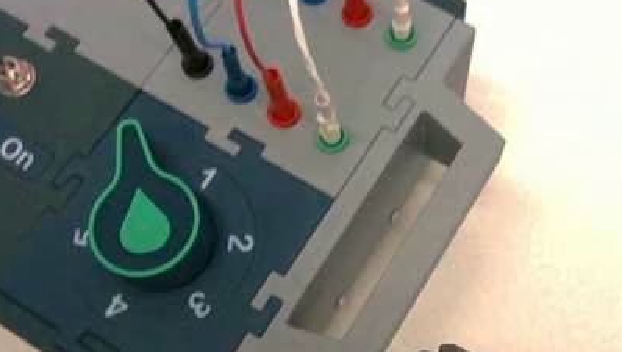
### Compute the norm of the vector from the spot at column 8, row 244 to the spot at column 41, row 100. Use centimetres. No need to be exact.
~6 cm

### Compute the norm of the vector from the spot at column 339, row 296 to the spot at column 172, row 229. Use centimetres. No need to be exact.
~9 cm

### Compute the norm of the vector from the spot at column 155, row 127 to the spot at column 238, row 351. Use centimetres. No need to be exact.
~10 cm

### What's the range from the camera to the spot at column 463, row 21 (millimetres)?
~291 mm

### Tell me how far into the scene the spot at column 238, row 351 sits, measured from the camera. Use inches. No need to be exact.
~10 in

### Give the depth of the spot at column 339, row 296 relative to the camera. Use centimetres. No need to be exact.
~30 cm

